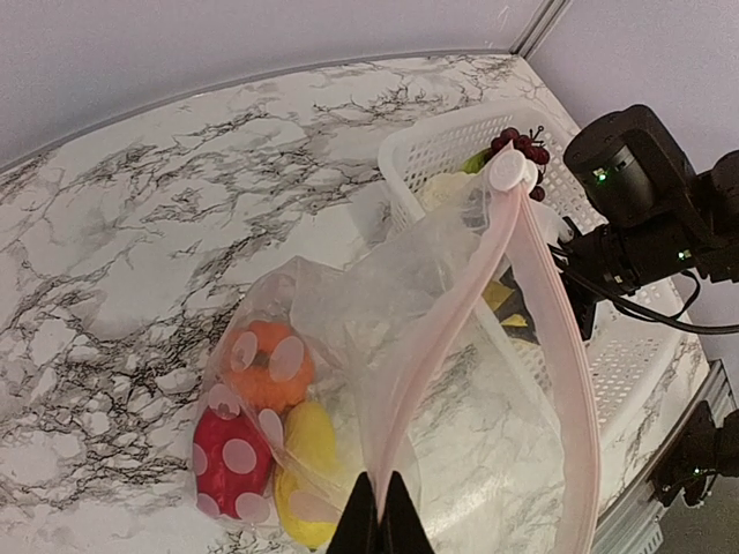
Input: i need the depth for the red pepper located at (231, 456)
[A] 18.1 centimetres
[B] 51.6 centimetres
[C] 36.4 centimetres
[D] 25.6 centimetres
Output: D
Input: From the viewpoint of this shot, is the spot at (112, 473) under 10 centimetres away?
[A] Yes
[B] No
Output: B
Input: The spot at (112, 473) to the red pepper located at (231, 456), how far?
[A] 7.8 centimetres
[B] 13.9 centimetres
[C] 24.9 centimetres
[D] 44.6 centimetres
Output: B
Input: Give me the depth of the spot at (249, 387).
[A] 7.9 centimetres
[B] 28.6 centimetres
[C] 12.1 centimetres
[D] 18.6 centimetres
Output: B
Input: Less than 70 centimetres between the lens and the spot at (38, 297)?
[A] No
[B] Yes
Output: B
